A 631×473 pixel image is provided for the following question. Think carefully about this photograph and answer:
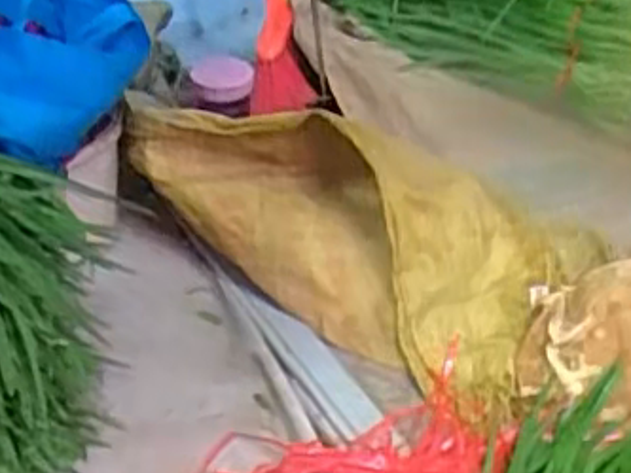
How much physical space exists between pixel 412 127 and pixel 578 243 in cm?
24.8

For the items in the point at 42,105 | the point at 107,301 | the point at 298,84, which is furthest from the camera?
the point at 298,84

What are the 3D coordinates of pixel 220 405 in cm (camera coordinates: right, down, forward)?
(-9.0, 16.1, 100.6)

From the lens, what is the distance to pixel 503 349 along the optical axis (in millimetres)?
994

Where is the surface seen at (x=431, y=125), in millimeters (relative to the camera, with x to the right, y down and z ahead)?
(128, -123, 1172)

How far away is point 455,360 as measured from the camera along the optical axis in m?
1.01

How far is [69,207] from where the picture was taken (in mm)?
1016

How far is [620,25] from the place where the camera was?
1256mm

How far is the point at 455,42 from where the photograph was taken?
1337 millimetres

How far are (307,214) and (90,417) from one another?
0.30m

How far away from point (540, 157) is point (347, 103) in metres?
0.23

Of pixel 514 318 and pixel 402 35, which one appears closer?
pixel 514 318

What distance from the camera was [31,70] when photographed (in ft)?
3.15

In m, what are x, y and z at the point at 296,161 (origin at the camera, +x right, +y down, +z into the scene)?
(-0.019, -0.074, 1.055)

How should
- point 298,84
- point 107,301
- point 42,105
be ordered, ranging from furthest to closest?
point 298,84 → point 107,301 → point 42,105

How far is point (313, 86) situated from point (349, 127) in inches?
9.78

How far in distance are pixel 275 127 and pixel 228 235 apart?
14.1 centimetres

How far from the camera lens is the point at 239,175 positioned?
1098 millimetres

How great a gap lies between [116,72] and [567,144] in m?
0.50

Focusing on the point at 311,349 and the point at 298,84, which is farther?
the point at 298,84

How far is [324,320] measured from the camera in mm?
1093

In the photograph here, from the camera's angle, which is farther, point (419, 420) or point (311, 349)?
point (311, 349)

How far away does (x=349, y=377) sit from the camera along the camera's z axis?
3.432 feet
